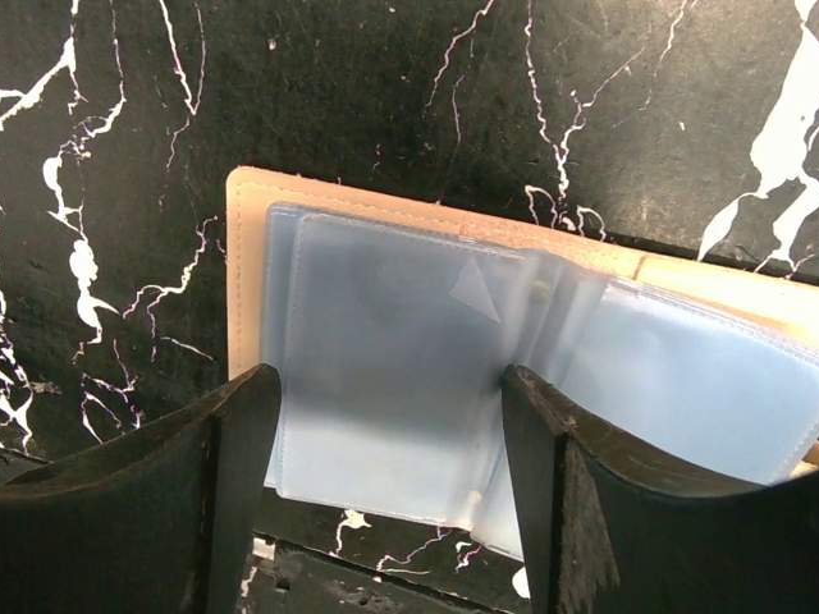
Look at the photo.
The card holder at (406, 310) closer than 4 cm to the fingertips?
yep
